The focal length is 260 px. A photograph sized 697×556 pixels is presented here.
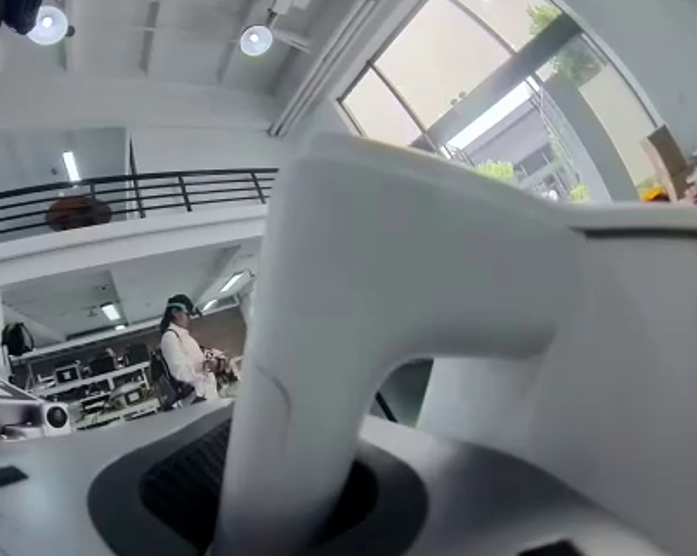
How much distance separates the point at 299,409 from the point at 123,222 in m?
3.098

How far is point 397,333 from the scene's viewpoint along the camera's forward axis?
0.246 ft

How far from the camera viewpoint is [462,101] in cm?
303.2

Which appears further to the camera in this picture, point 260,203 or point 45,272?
point 260,203

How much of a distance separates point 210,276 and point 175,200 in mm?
1649

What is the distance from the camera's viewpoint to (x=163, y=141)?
2.888 meters

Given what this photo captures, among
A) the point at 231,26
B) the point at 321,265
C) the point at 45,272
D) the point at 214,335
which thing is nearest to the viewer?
the point at 321,265

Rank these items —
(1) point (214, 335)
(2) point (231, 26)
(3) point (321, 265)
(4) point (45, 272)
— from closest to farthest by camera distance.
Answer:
(3) point (321, 265)
(4) point (45, 272)
(2) point (231, 26)
(1) point (214, 335)

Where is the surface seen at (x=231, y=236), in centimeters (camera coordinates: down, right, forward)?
(-50.8, -140.7, 293.2)

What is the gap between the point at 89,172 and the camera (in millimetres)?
3083

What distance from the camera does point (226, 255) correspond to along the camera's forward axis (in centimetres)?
359.1

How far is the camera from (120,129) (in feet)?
9.303

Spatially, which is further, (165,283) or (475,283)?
(165,283)

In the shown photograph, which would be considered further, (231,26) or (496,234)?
(231,26)

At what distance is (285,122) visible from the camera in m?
4.057

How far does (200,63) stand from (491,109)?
14.366 feet

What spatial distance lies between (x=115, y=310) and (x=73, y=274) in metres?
1.653

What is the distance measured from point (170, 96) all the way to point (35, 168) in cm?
293.1

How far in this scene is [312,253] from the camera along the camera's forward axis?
70mm

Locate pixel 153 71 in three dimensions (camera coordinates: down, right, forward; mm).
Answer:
(-3323, -2845, 2627)

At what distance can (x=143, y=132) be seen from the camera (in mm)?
2713

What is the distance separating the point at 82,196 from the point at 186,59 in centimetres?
283.5

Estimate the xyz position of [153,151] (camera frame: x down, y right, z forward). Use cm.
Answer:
(-182.7, -266.5, 275.3)
